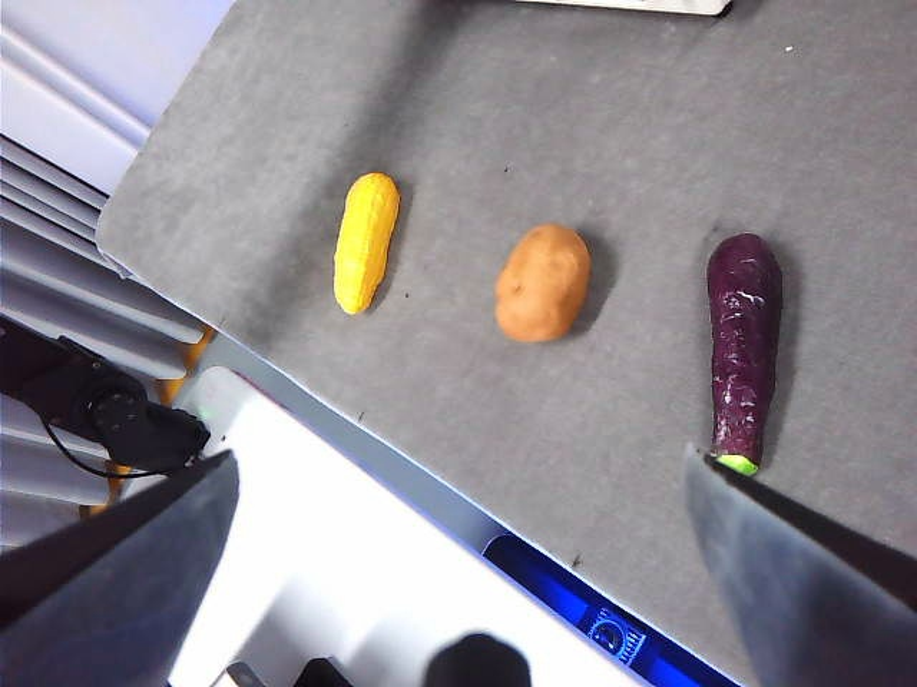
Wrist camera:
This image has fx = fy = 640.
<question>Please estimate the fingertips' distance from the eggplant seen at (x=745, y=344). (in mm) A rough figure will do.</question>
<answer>305 millimeters</answer>
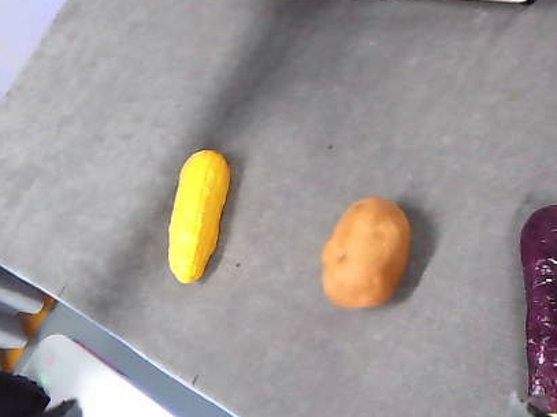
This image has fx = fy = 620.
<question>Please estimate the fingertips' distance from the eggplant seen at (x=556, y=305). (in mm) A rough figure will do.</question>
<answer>307 millimeters</answer>
